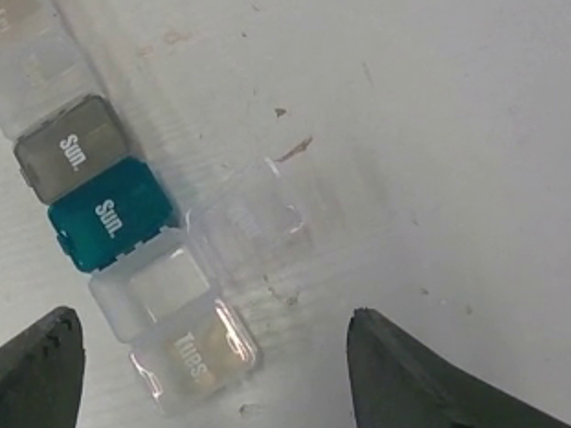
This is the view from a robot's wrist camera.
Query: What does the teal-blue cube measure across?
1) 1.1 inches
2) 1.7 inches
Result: 1
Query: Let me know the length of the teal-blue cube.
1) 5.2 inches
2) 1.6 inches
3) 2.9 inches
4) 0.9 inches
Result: 2
